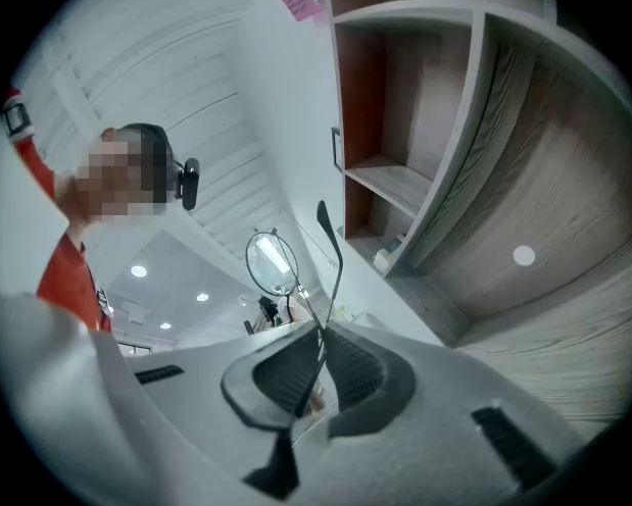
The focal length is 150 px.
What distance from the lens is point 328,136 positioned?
0.491 meters

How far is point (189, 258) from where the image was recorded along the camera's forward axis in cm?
237.8

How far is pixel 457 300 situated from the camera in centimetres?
38.3

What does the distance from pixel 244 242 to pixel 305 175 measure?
187.3 cm

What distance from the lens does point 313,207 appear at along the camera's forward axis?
1.136m

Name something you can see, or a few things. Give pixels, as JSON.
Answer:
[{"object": "lens", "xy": [271, 263]}]

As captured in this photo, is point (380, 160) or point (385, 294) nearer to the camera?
point (380, 160)

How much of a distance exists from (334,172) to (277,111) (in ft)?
1.753

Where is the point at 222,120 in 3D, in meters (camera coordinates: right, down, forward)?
(-0.941, -1.288, 1.087)

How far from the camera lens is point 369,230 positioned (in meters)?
0.603

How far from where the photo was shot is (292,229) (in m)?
2.764

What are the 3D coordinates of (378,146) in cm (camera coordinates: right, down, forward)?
(16.3, -28.1, 33.5)

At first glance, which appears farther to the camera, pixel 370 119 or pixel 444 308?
pixel 444 308

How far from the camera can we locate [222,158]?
135.2 cm

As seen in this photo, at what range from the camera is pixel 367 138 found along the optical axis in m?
0.301

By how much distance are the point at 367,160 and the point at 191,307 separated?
15.068 feet

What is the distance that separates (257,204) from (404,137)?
6.978 ft
